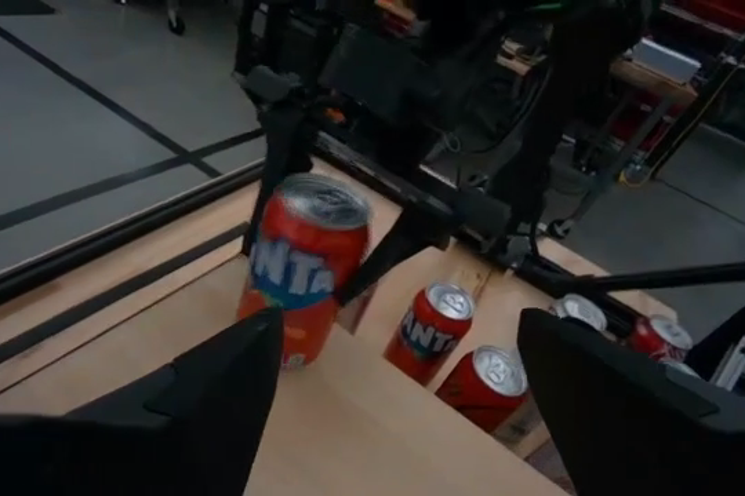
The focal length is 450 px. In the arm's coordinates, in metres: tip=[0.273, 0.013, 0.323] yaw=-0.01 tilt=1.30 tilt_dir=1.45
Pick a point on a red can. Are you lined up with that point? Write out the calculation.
Red can: at (295, 298)
Going straight down, the gripper lands: below the picture
Gap right in the picture ≈ -0.015 m
Gap up in the picture ≈ 0.107 m
Picture right, in the arm's axes = (cos(yaw), sin(yaw)) = (cos(-0.01), sin(-0.01)) = (1.000, -0.010)
Picture up, in the arm's axes = (-sin(yaw), cos(yaw)) = (0.010, 1.000)
Move = gap right × picture right + gap up × picture up = -0.015 × (1.000, -0.010) + 0.107 × (0.010, 1.000) = (-0.014, 0.107) m
Target = tip + move = (0.273, 0.013) + (-0.014, 0.107) = (0.259, 0.120) m
Distance to move = √((-0.014)² + 0.107²) = 0.108 m
Lined up (within 0.02 m)? 0.108 ≥ 0.02, so no
